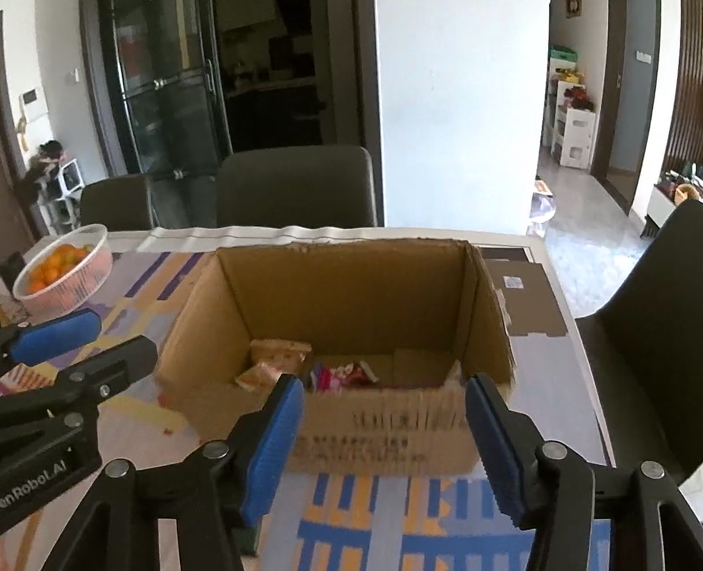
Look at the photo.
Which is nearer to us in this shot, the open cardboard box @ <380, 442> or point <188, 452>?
The open cardboard box @ <380, 442>
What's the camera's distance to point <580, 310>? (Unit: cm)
140.7 centimetres
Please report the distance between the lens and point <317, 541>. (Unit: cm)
24.1 centimetres
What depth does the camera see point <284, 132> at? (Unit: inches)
125.4 inches
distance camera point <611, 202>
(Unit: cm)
226.0 centimetres
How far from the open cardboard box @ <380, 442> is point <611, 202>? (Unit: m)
3.004 metres
